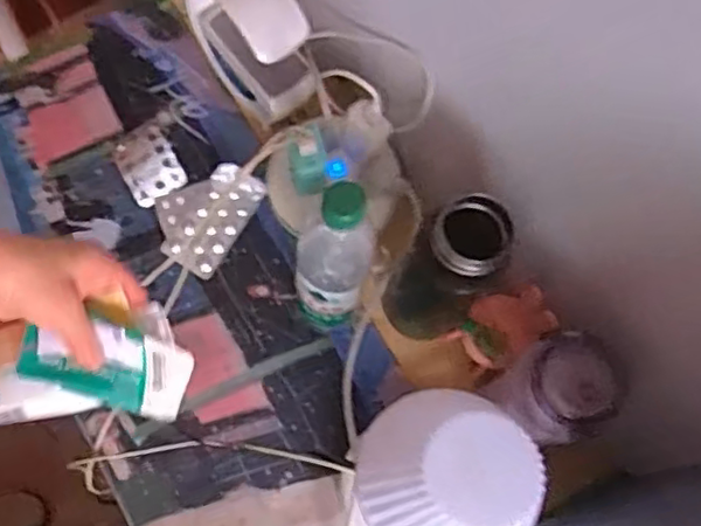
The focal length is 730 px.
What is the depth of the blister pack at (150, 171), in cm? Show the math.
Opposite edges: (131, 132), (167, 196)
Physical size ≈ 7.6 cm
Size in pixels = √((167 - 131)² + (196 - 132)²) = 73 px
Depth = focal length · physical size / size in pixels = 730 · 7.6 / 73 = 76.0 cm
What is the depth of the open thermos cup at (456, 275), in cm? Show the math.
Opposite edges: (493, 199), (408, 337)
Physical size ≈ 14.3 cm
Size in pixels = √((493 - 408)² + (337 - 199)²) = 162 px
Depth = focal length · physical size / size in pixels = 730 · 14.3 / 162 = 64.4 cm
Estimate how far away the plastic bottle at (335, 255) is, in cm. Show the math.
Opposite edges: (359, 184), (310, 319)
Physical size ≈ 12.3 cm
Size in pixels = √((359 - 310)² + (319 - 184)²) = 144 px
Depth = focal length · physical size / size in pixels = 730 · 12.3 / 144 = 62.4 cm
